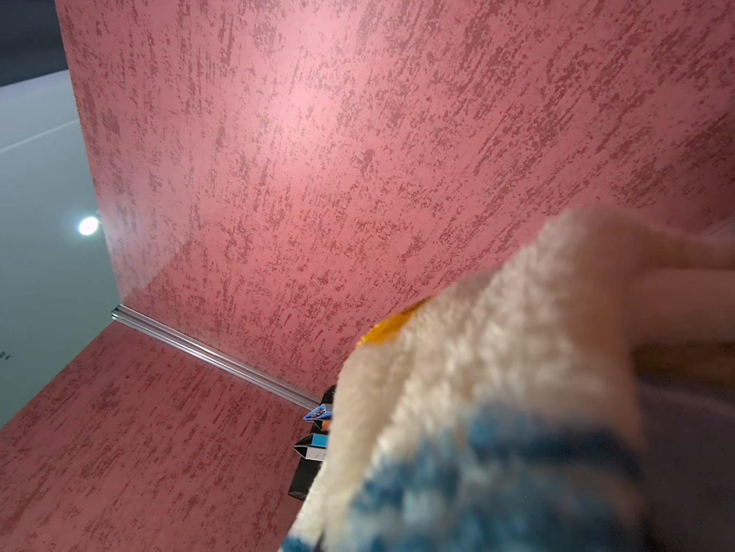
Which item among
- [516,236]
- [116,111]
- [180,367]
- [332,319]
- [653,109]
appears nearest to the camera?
[653,109]

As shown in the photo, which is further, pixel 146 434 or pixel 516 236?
pixel 146 434

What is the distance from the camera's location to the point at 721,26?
28.4 cm

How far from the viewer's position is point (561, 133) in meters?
0.381

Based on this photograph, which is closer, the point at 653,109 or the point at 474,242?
the point at 653,109

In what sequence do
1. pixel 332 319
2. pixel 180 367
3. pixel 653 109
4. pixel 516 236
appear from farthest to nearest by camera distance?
pixel 180 367 > pixel 332 319 > pixel 516 236 > pixel 653 109

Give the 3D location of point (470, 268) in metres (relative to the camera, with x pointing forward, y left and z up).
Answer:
(0.554, -0.190, 0.013)

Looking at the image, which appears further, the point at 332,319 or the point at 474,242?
the point at 332,319

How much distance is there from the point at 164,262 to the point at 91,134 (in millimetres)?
288

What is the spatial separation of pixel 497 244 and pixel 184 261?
0.699 metres

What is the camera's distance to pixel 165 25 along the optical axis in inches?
16.97

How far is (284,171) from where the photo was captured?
1.733 feet

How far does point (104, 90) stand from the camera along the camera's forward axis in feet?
1.717

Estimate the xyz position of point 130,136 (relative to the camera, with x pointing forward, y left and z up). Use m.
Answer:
(0.569, 0.414, 0.228)

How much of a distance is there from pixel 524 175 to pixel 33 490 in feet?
3.868

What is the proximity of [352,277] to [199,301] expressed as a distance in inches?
18.98

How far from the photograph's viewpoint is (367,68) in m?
0.397

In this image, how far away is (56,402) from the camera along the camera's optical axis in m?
0.851

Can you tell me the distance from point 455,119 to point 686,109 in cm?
26.4

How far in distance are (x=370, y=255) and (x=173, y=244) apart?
0.466 meters

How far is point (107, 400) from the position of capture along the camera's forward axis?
2.930 feet

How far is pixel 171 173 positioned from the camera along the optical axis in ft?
1.958

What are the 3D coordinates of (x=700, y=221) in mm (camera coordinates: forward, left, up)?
(398, -468, 71)
